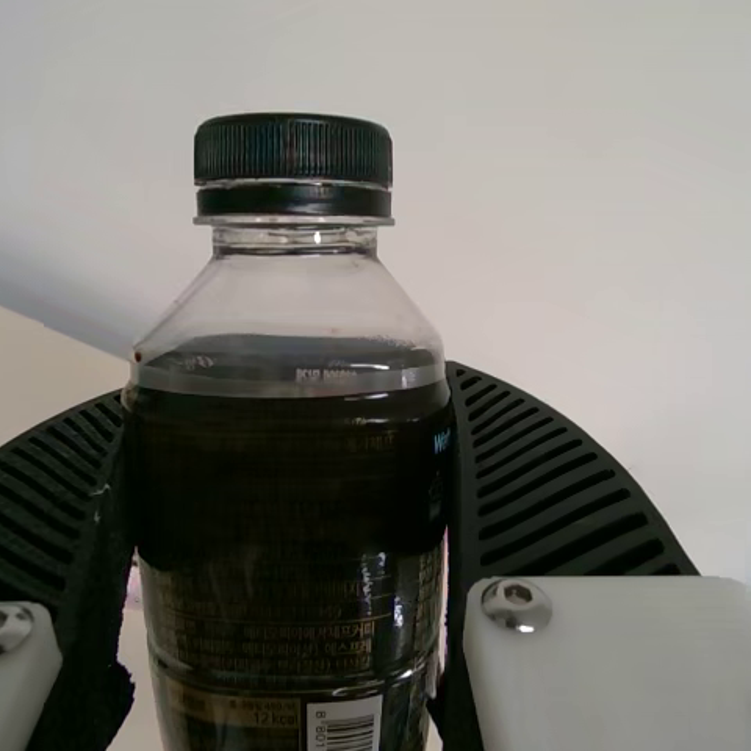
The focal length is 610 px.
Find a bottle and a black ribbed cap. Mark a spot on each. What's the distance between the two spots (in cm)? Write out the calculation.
Bottle: pixel (290, 449), depth ≈ 9.2 cm
Black ribbed cap: pixel (338, 157), depth ≈ 10.1 cm
Offset in the image plane ≈ 4.8 cm
Depth offset = 10.1 - 9.2 = 0.9 cm
Distance = √(offset in the image plane² + depth offset²) = √(4.8² + 0.9²) = 4.9 cm
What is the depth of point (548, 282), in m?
0.666
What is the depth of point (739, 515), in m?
1.043
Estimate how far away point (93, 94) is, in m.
0.466
